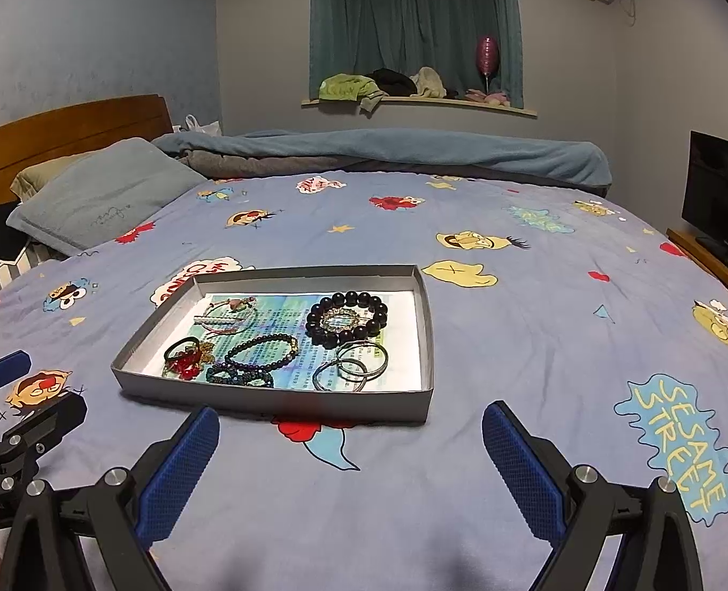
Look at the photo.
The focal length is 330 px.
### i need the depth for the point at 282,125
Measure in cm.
Roughly 212.4 cm from the viewpoint.

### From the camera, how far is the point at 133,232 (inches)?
About 25.9 in.

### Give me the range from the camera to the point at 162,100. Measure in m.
I'd say 1.375 m.

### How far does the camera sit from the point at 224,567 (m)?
Somewhere near 0.127 m.

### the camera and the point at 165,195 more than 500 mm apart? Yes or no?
yes

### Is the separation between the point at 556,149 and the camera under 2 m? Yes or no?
yes

